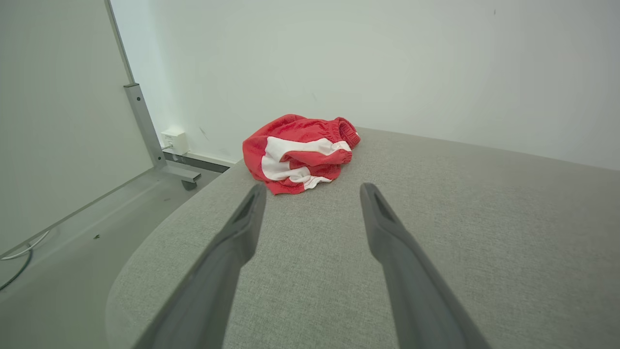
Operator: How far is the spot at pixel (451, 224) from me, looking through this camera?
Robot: About 10.3 inches.
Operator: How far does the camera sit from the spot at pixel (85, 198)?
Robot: About 27.9 inches.
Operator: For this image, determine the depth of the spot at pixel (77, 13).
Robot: About 22.7 inches.
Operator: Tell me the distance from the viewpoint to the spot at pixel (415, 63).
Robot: About 22.6 inches.
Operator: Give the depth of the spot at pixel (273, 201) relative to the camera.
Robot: About 12.1 inches.
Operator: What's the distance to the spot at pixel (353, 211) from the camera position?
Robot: About 11.2 inches.
